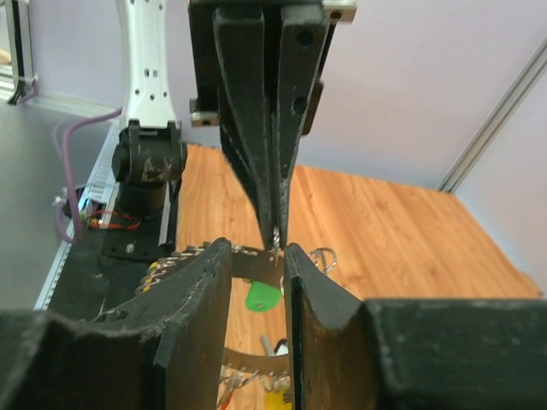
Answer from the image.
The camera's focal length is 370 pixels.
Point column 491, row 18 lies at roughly 737 mm from the camera.
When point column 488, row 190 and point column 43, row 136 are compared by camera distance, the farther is point column 488, row 190.
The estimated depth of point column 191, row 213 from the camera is 586 mm.
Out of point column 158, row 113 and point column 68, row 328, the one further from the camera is point column 158, row 113.
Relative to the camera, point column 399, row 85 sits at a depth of 803 mm.
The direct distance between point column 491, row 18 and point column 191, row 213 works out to 710 mm.
